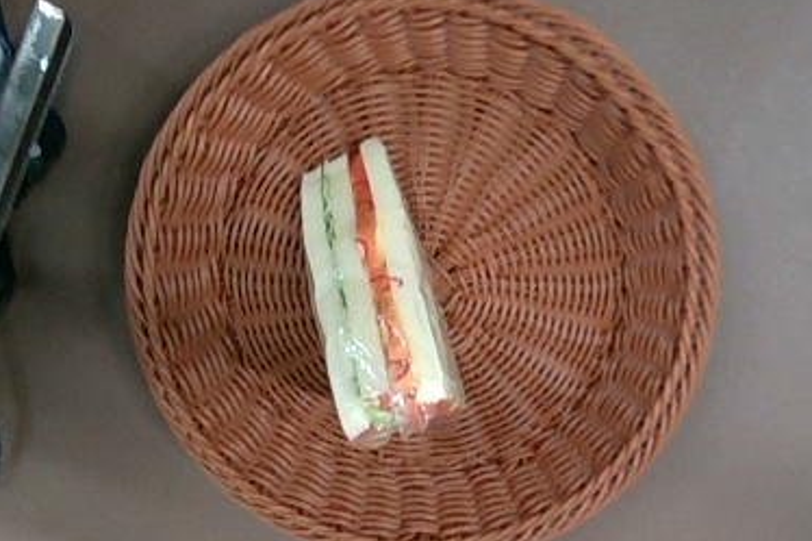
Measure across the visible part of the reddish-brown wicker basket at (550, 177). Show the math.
Physical span ~ 28.8 cm
Edge pixels: (129, 270), (717, 270)
Apparent span = 717 - 129 = 588 px
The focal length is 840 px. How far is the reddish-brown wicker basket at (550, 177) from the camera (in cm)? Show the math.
Distance = focal length * physical span / apparent span = 840 * 28.8 / 588 = 41.1 cm
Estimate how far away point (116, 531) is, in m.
0.523
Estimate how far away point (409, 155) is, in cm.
43.2
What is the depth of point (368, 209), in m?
0.397
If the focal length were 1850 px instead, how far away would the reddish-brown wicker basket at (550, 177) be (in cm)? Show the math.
Distance = focal length * physical span / apparent span = 1850 * 28.8 / 588 = 90.6 cm
